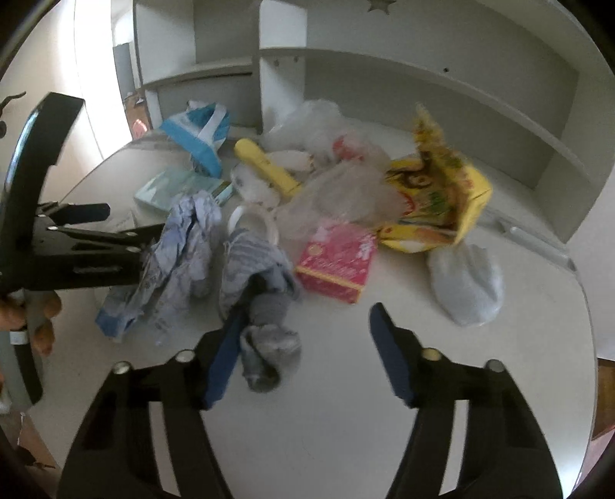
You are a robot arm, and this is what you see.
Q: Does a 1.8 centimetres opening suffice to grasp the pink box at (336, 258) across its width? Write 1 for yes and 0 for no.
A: 0
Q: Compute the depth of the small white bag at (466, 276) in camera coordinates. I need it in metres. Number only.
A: 0.108
